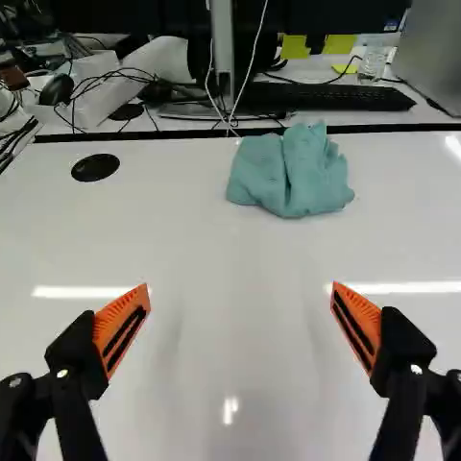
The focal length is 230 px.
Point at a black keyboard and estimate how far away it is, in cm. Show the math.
Location: (261, 95)
Endpoints: (242, 96), (406, 96)
Span in pixels = 406 − 242 = 164 px
Real span ≈ 41.1 cm
Distance = focal length × real span / span in pixels = 230 × 41.1 / 164 = 57.6 cm
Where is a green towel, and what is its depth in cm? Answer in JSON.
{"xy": [293, 173], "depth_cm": 38.4}
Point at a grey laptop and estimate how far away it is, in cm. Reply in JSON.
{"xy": [451, 40], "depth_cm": 50.2}
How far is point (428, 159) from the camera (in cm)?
45.4
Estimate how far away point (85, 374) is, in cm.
11.1
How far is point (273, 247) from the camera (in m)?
0.33
